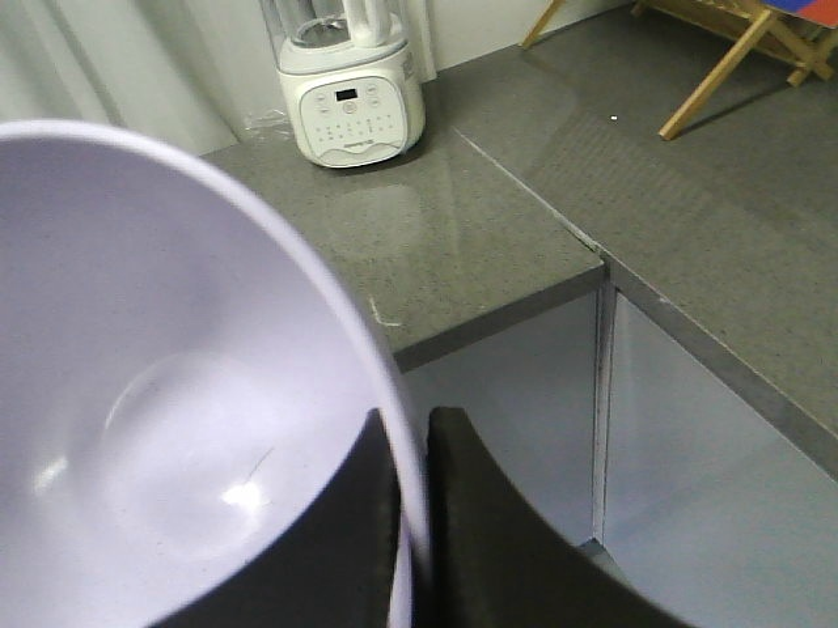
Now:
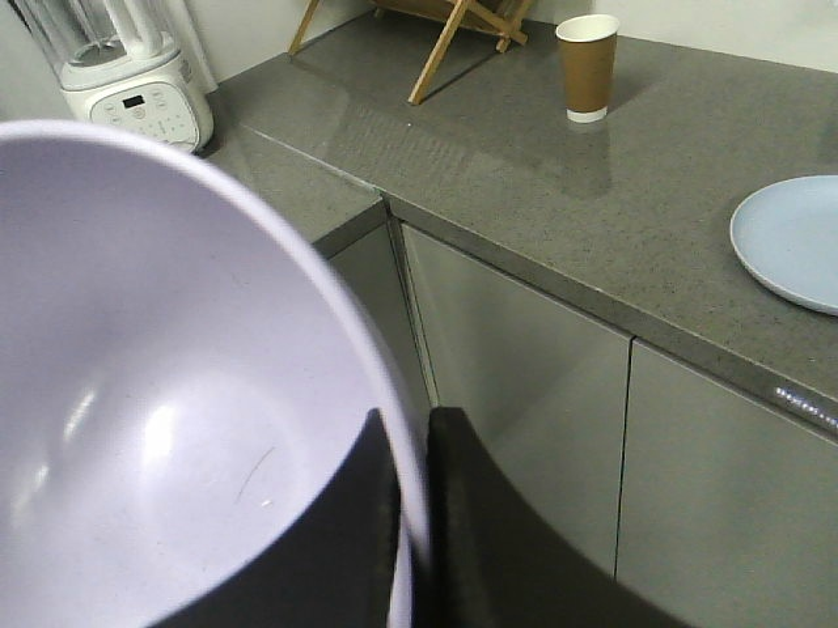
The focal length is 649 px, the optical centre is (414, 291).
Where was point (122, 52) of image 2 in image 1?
[346, 36]
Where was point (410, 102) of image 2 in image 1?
[660, 136]
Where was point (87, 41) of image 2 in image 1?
[312, 16]
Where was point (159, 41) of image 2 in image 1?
[387, 28]
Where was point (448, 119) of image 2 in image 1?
[707, 168]
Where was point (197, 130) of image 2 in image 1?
[405, 133]
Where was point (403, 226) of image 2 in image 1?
[619, 297]
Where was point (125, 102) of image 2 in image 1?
[337, 94]
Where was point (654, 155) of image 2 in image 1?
out of view
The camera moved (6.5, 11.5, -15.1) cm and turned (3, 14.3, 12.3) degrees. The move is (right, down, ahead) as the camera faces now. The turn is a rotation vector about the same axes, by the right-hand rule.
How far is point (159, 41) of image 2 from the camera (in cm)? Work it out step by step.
Match in image 1: (387, 28)
Lens distortion: small
Corrected for the turn = (387, 28) rotated by (-3, -14.3, -12.3) degrees = (168, 84)
Shift in y = 84 - 41 = 43 px
Pixels from centre = 84 - 291 = -207 px
Depth = (focal length * move down - pixels from centre * move ahead) / shift = (649 * 11.5 - (-207) * (-15.1)) / 43 = (7463.5 - 3125.7) / 43 = 4337.8 / 43 = 100.9 cm
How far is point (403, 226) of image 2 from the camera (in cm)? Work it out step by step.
Match in image 1: (619, 297)
Lens distortion: small
Corrected for the turn = (619, 297) rotated by (-3, -14.3, -12.3) degrees = (452, 305)
Shift in y = 305 - 226 = 79 px
Pixels from centre = 305 - 291 = 14 px
Depth = (focal length * move down - pixels from centre * move ahead) / shift = (649 * 11.5 - 14 * (-15.1)) / 79 = (7463.5 - (-211.4)) / 79 = 7674.9 / 79 = 97.2 cm
